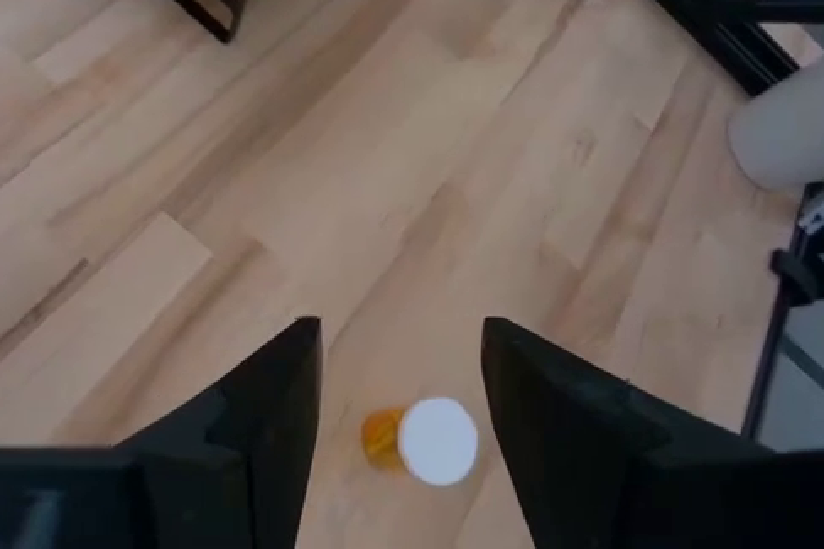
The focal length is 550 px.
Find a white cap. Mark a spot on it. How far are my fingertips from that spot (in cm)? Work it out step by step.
Where the fingertips would meet: at (408, 346), depth ≈ 11.0 cm
White cap: at (439, 433), depth ≈ 29.3 cm
Forward = object depth - fingertip depth = 29.3 - 11.0 = 18.3 cm
Right of the fingertips ≈ 3.4 cm
Down from the fingertips ≈ 7.9 cm
Straight-line distance = √(forward² + right² + down²) = √(18.3² + 3.4² + 7.9²) = 20.2 cm
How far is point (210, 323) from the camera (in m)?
0.329
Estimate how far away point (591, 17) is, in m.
0.547
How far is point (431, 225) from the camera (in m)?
0.407
